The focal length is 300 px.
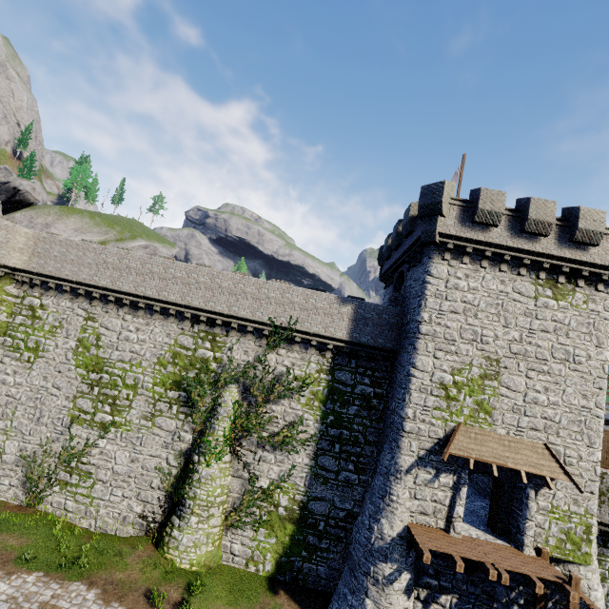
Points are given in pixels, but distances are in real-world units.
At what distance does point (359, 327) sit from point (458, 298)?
5.61 metres

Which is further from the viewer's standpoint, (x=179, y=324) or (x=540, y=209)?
(x=179, y=324)

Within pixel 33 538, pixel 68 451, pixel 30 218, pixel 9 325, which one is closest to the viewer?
pixel 33 538

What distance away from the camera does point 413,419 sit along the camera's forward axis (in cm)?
1521

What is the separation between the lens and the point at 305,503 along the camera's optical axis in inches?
689

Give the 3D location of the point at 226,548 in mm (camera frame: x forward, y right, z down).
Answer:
(17234, -4389, 13814)

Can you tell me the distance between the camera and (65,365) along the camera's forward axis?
18859 millimetres

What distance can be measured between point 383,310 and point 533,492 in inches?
442

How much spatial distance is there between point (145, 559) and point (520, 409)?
20.5 metres

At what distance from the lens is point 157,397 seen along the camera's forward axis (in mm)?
18484

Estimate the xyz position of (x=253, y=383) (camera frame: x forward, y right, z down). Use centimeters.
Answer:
(1812, -303, 473)

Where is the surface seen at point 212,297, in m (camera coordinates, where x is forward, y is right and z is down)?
(18.80, -5.67, -0.44)

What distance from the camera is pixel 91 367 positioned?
18812 mm

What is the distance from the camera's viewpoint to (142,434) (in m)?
18.2

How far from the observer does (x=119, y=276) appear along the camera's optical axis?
752 inches

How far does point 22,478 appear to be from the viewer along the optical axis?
58.9 feet

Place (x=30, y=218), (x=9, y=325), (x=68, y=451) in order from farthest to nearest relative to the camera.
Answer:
1. (x=30, y=218)
2. (x=9, y=325)
3. (x=68, y=451)

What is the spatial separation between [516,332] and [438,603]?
13.5 metres

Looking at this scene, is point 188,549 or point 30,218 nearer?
point 188,549

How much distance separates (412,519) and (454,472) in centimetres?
299

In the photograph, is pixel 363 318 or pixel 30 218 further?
pixel 30 218

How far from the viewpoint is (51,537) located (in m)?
15.7

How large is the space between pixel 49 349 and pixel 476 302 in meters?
25.3
